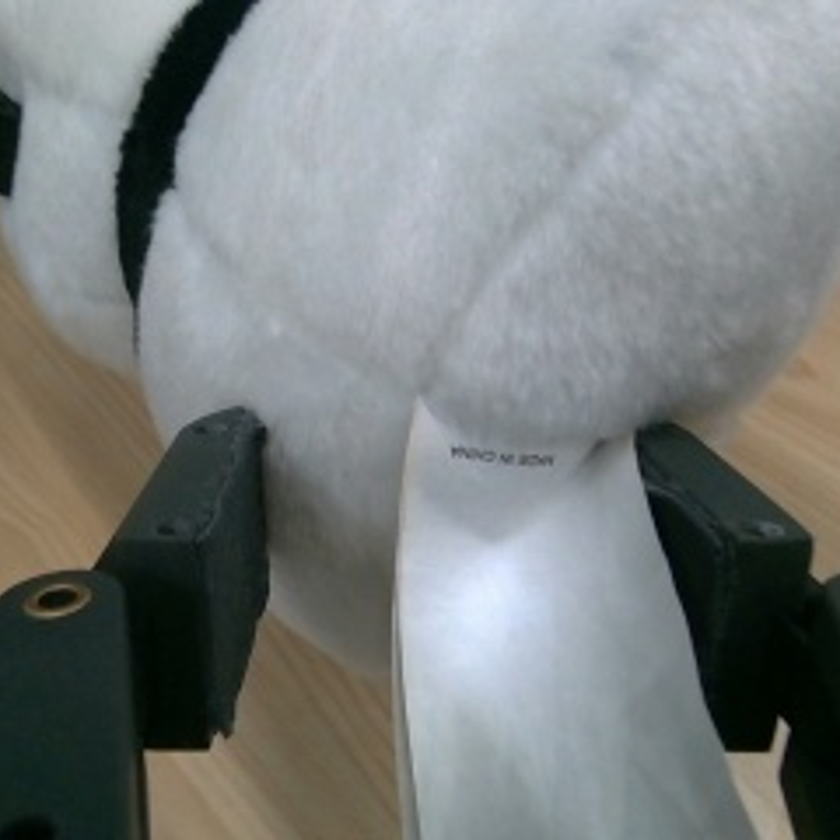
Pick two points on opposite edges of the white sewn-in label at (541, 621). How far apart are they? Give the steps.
Physical span ≈ 2.8 cm
Endpoints: (393, 621), (684, 621)
Span in pixels = 684 − 393 = 291 px
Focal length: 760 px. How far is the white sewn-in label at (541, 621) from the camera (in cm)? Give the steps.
Depth = focal length × physical span / span in pixels = 760 × 2.8 / 291 = 7.3 cm
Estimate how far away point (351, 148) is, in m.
0.10
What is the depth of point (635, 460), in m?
0.09
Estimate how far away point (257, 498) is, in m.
0.10
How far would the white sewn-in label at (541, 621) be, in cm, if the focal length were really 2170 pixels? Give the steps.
Depth = focal length × physical span / span in pixels = 2170 × 2.8 / 291 = 20.9 cm
